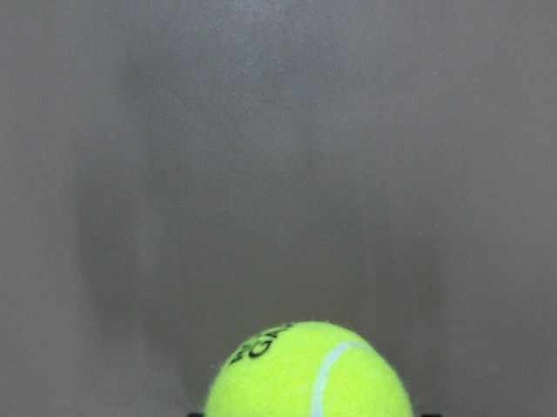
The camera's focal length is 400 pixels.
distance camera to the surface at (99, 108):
18.1 cm
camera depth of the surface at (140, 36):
18.4 cm
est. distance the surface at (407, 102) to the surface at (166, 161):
11.6 cm
